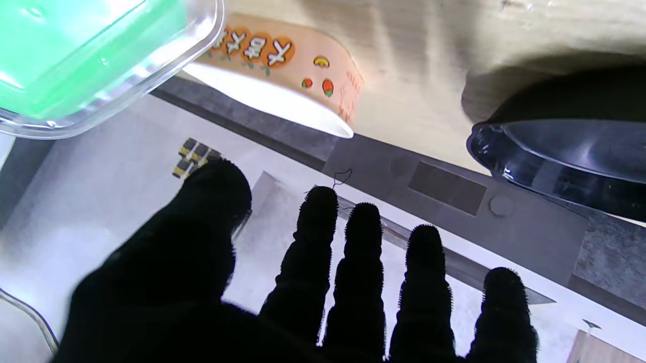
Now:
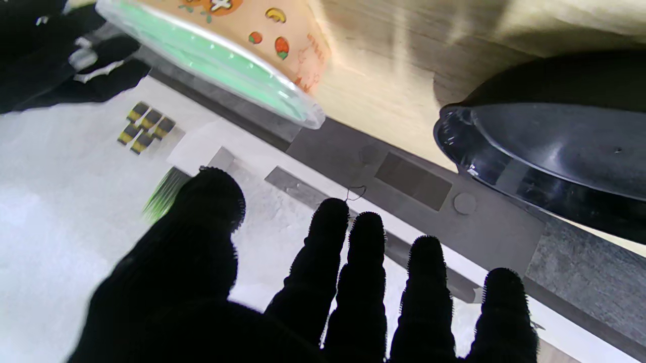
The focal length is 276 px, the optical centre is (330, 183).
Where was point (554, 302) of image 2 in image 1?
[607, 299]
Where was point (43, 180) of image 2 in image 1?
[107, 214]
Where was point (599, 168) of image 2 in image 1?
[631, 162]
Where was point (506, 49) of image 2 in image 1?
[526, 70]
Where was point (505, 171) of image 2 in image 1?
[540, 172]
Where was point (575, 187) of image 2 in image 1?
[611, 181]
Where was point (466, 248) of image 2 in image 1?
[505, 249]
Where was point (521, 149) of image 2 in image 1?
[552, 150]
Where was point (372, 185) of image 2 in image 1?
[405, 195]
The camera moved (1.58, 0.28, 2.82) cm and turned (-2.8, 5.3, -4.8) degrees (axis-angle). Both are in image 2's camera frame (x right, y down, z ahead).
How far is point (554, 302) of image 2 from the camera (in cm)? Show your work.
Same point in image 1: (607, 299)
Lens distortion: too large to triangulate
Depth by eye ≈ 43.9 cm
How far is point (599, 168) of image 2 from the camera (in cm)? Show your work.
Same point in image 1: (631, 162)
Lens distortion: too large to triangulate
Depth by eye ≈ 19.1 cm
